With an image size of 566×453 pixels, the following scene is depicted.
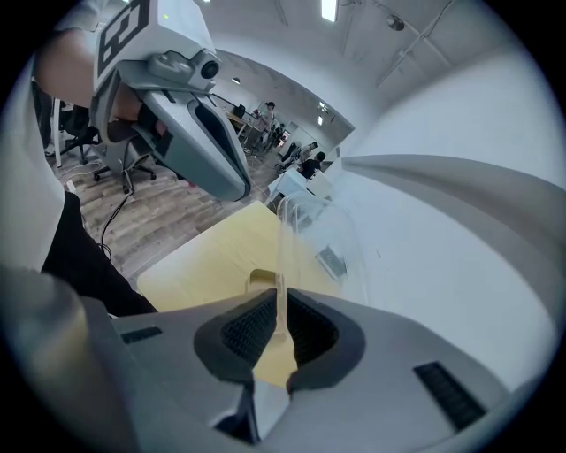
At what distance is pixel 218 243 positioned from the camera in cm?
37.5

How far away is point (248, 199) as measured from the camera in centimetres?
199.0

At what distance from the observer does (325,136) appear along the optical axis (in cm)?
377.1

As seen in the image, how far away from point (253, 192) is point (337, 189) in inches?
53.58

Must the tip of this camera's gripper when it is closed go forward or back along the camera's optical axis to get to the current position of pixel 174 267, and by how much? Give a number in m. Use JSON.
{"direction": "forward", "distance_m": 0.144}

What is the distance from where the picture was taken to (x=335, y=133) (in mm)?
3661

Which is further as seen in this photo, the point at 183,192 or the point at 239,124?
the point at 239,124

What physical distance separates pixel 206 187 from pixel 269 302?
103mm

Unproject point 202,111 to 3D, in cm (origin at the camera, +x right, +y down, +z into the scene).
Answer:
(-7.3, -10.3, 9.0)

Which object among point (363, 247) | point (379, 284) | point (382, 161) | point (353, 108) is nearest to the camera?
point (379, 284)

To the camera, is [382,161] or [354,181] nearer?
[382,161]

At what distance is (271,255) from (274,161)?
4334 mm

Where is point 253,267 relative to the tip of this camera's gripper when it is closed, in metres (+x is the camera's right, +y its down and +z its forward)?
(-0.083, 0.080, 0.289)

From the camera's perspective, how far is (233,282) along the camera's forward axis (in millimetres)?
325

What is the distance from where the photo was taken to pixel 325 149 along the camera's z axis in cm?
396.8

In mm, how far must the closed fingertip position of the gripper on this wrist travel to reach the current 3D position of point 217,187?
94

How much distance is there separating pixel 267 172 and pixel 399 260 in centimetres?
340.1

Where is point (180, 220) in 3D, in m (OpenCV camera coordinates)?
(-0.927, -0.035, 1.047)

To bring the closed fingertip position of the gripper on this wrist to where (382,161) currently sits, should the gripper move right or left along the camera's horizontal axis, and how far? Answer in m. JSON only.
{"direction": "right", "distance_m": 0.834}

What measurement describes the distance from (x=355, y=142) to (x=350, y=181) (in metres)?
1.247

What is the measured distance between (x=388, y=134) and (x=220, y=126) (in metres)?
1.601

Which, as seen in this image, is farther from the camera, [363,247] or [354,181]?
[354,181]

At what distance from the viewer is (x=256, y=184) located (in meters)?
2.496

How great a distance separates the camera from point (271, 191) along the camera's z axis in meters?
1.607

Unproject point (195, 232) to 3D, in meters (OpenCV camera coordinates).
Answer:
(-0.782, 0.070, 1.082)

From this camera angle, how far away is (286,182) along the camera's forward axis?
1.520 meters

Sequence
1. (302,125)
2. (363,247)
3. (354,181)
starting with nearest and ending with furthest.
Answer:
(363,247) → (354,181) → (302,125)
